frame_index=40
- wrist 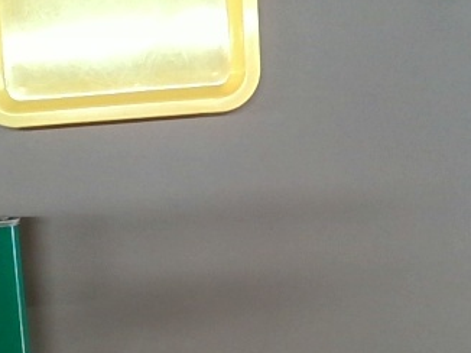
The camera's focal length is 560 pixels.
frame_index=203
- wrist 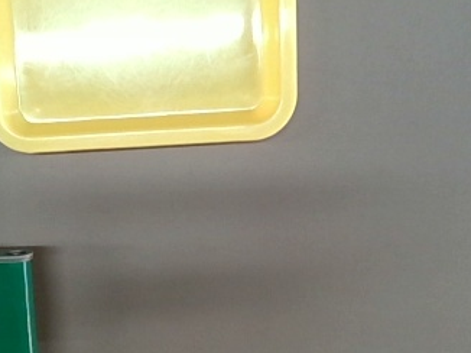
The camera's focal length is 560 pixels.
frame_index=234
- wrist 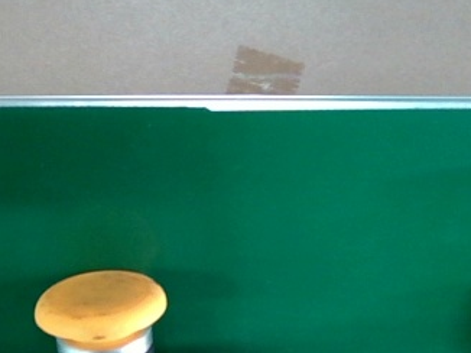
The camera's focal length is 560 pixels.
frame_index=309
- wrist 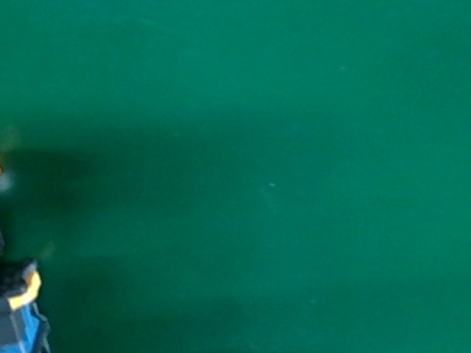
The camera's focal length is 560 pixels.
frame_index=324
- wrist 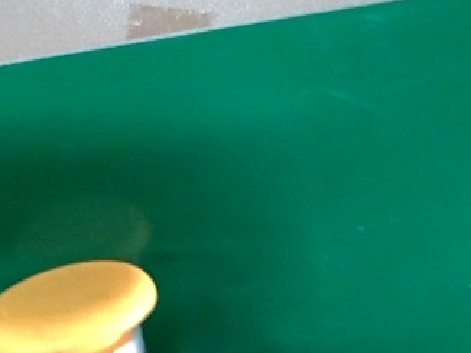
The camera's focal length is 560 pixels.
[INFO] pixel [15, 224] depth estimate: 0.126 m
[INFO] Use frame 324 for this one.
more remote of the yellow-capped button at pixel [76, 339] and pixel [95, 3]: pixel [95, 3]
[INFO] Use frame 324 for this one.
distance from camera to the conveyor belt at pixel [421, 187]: 0.142 m
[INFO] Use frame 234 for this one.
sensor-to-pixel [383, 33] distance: 0.247 m
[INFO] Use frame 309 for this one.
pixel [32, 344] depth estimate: 0.147 m
